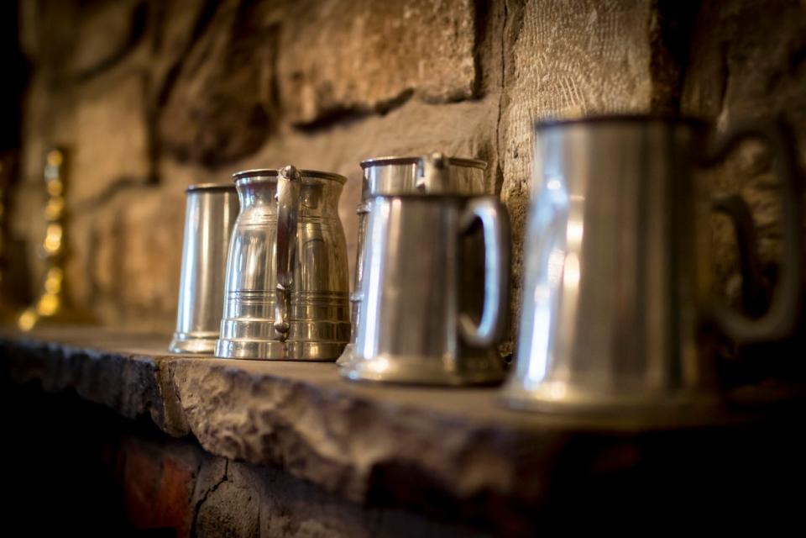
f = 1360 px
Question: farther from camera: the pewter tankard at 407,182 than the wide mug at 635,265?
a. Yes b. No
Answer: a

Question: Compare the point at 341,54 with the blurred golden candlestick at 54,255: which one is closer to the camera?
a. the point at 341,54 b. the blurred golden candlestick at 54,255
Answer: a

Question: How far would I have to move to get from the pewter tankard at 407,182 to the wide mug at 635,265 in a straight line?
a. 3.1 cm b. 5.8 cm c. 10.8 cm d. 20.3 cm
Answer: d

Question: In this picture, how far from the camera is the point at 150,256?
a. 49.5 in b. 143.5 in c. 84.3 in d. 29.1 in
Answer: a

